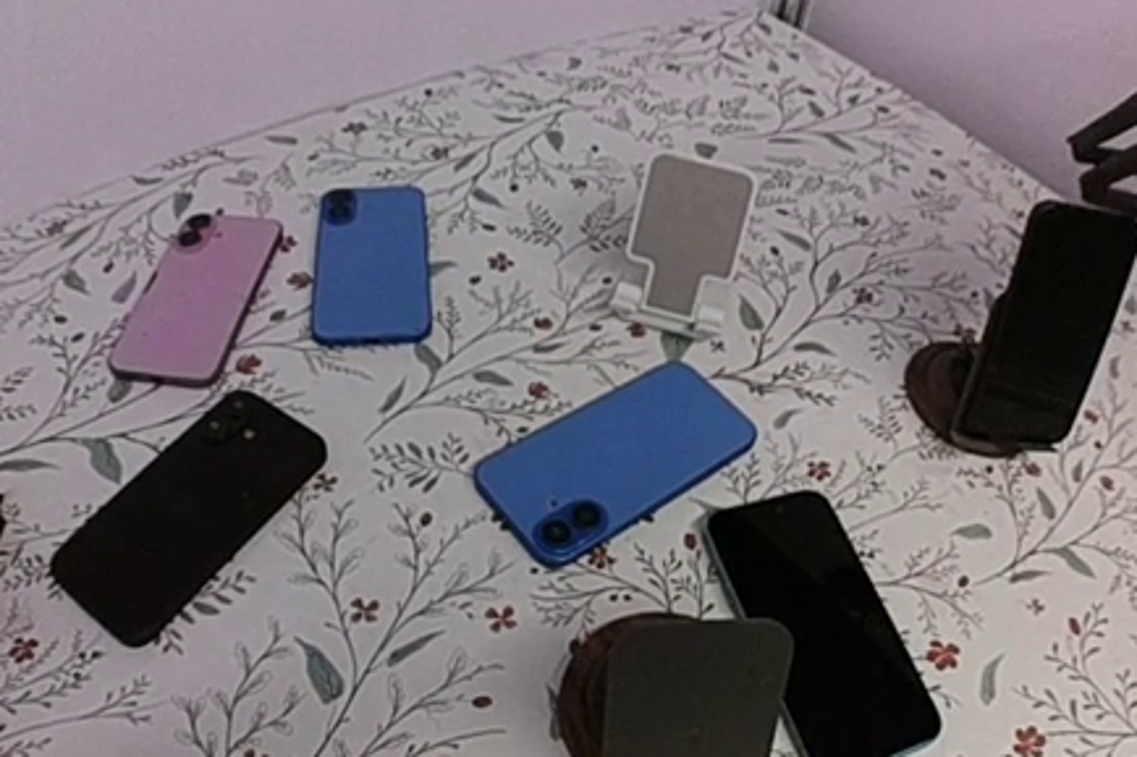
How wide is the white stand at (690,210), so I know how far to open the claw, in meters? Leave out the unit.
0.062
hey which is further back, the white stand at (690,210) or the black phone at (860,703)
white stand
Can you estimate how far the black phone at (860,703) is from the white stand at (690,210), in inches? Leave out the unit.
11.2
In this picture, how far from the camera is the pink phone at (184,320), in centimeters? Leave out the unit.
48.3
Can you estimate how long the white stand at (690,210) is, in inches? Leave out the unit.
4.0
